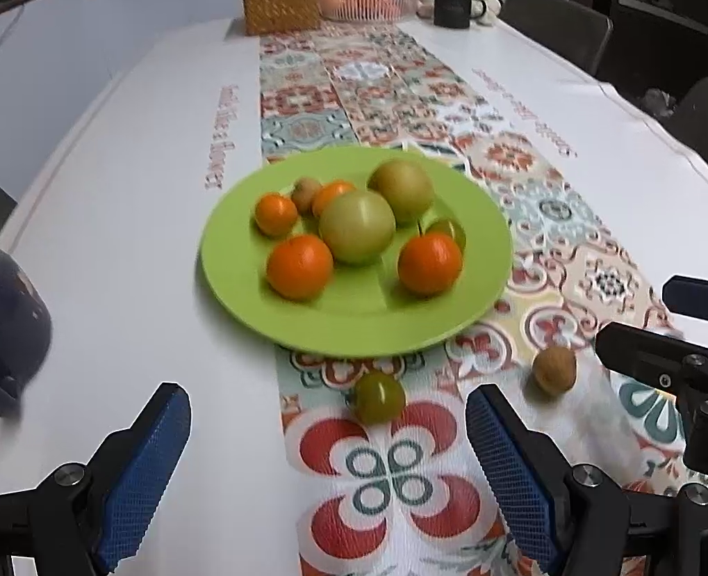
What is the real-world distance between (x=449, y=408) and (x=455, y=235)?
118 mm

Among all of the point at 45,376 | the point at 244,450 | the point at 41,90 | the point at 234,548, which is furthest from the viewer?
the point at 41,90

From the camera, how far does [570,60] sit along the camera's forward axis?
2.298ft

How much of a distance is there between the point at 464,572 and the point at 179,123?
533mm

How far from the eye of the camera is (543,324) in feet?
0.862

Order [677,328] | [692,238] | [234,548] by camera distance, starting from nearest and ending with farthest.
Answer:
[234,548] < [677,328] < [692,238]

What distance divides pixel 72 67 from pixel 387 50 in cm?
130.6

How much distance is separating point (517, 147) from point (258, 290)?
1.062ft

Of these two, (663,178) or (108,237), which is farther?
(663,178)

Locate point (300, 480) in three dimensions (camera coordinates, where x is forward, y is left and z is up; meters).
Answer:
(0.198, 0.026, -0.097)

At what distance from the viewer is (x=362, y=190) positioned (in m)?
0.273

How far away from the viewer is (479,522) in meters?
0.181

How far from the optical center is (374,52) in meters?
0.643

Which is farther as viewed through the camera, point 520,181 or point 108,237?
point 520,181

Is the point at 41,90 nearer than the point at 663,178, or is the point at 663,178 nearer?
the point at 663,178

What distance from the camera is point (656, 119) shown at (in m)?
1.674

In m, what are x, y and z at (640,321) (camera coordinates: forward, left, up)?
(0.261, -0.211, -0.026)

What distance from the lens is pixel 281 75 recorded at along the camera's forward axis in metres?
0.572

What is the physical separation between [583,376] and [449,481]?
11.1 centimetres

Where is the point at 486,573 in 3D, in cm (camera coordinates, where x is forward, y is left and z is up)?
(16.3, -6.5, -13.5)

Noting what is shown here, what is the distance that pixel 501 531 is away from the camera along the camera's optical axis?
0.582 ft

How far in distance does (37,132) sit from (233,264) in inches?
49.39

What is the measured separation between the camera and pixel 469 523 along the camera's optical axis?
18.1 centimetres
